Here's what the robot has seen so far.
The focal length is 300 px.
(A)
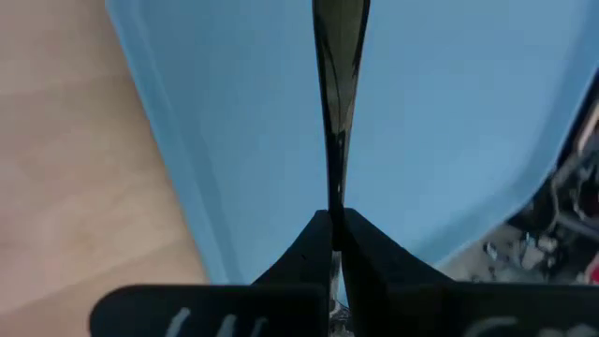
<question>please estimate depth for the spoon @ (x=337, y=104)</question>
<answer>About 8 cm.</answer>
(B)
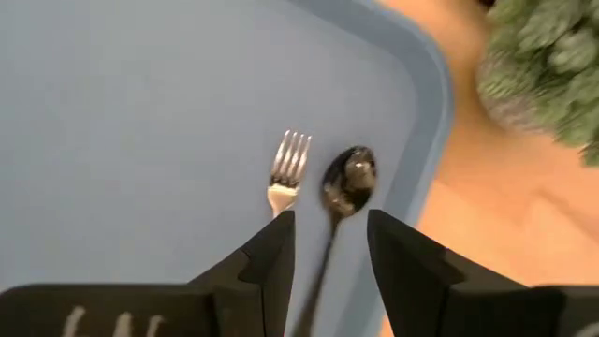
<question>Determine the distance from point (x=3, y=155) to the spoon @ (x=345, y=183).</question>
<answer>About 21 cm apart.</answer>
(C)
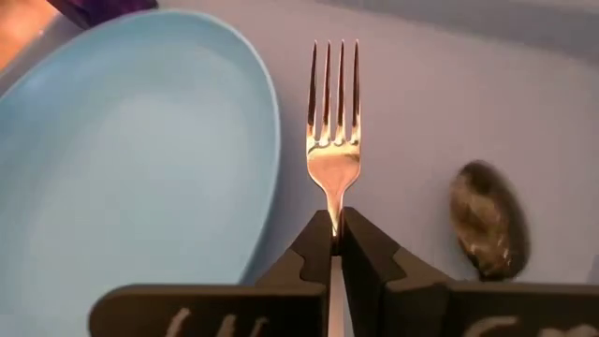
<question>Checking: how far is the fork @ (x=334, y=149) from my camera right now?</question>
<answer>12 cm, roughly.</answer>
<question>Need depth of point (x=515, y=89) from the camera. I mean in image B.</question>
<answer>Around 18 cm.</answer>
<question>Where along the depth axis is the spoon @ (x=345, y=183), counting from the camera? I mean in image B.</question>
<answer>20 cm from the camera.</answer>
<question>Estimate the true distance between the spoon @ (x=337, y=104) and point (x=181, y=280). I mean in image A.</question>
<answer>It's about 15 cm.</answer>
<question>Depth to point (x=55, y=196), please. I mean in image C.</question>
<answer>Roughly 21 cm from the viewpoint.</answer>
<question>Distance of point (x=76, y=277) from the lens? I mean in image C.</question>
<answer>Somewhere near 18 cm.</answer>
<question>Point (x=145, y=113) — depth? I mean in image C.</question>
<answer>Somewhere near 22 cm.</answer>
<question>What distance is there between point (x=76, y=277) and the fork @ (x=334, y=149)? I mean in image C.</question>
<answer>Roughly 18 cm.</answer>
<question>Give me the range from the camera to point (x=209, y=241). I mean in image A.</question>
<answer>The camera is 18 cm from point (x=209, y=241).</answer>
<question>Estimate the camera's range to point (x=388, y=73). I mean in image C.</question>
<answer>Roughly 18 cm from the viewpoint.</answer>
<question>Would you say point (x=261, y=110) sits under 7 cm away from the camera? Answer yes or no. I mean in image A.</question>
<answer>no</answer>
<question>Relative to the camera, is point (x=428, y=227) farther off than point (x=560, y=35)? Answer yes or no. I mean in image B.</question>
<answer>yes</answer>
